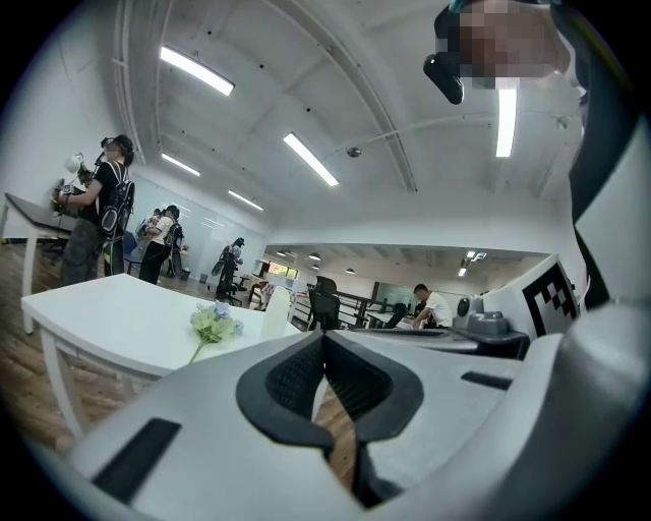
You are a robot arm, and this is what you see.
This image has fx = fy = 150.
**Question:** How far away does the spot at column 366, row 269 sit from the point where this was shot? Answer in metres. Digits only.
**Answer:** 5.85

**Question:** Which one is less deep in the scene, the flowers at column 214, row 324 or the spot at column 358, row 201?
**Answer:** flowers at column 214, row 324

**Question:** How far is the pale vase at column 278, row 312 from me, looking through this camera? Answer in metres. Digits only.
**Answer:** 0.45

